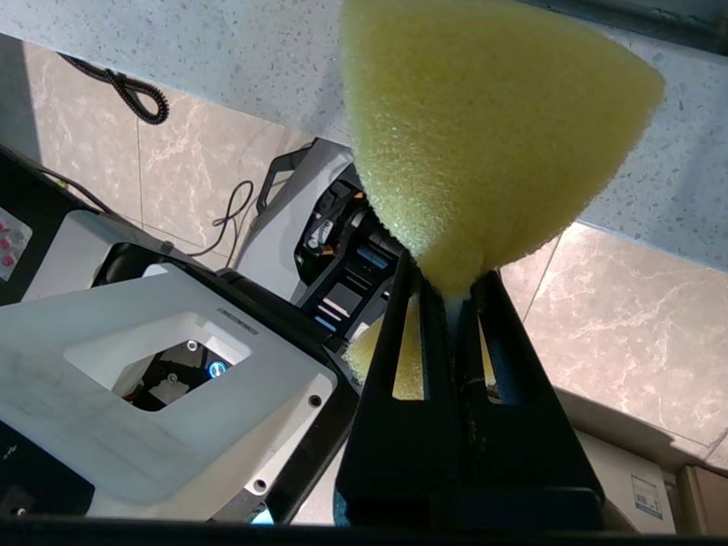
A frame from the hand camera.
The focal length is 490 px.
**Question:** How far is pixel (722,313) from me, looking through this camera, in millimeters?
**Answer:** I'd estimate 1068 millimeters.

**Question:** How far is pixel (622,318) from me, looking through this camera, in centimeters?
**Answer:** Roughly 116.2 centimeters.

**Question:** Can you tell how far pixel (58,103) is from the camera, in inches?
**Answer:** Roughly 60.7 inches.

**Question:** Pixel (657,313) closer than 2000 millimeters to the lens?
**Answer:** yes

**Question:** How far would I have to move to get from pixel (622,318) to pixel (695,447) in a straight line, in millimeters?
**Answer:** Looks like 425 millimeters.

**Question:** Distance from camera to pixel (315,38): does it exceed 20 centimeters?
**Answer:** yes

